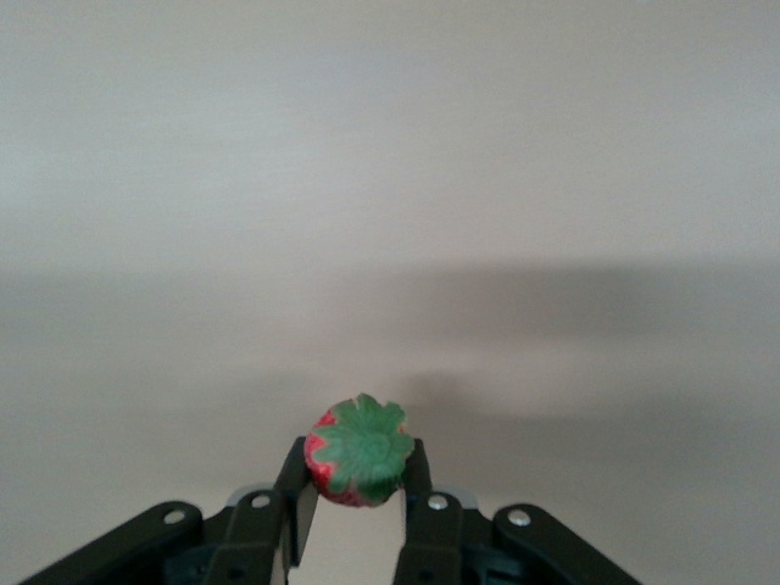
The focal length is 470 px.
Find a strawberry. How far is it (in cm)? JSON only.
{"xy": [358, 447], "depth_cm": 13.4}
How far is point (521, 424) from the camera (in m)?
0.20
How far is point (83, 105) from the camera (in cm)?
20.1
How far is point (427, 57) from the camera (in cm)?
18.3
